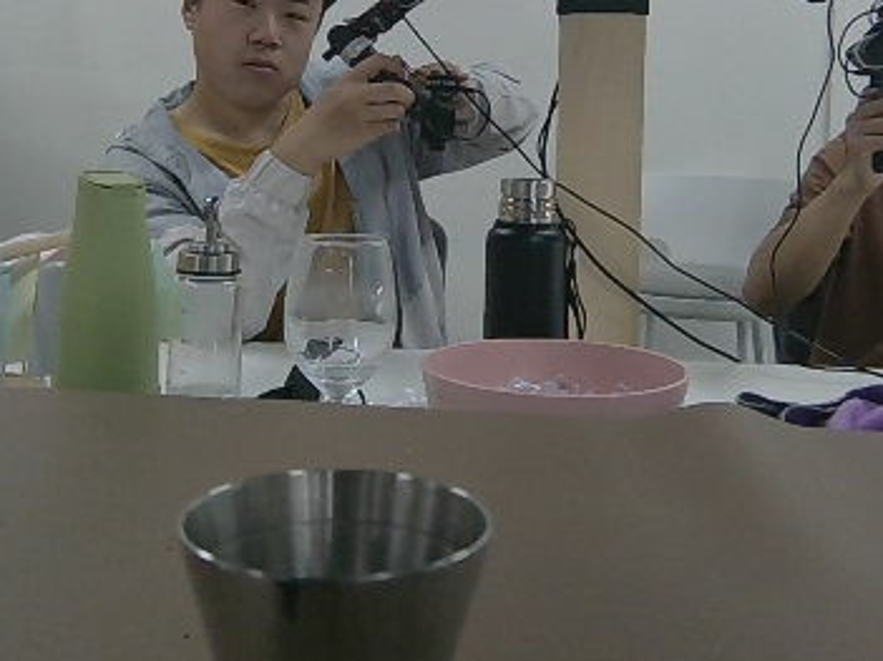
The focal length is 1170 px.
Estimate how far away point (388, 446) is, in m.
0.618
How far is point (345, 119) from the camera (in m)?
1.290
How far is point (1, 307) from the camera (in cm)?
86.3
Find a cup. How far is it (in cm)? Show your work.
Location: (330, 576)
Endpoints: (202, 614), (464, 614)
Size in pixels = 464 - 202 = 262 px
Actual size ≈ 4.3 cm
Distance from the camera = focal length · actual size / size in pixels = 1170 · 4.3 / 262 = 19.2 cm
